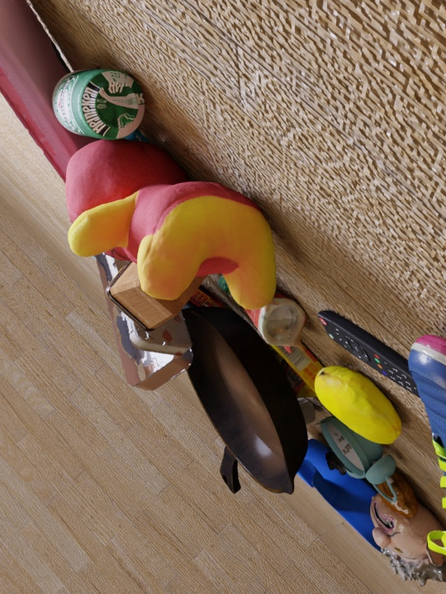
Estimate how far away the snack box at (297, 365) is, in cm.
83.7
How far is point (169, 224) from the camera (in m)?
0.557
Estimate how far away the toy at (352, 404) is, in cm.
69.0
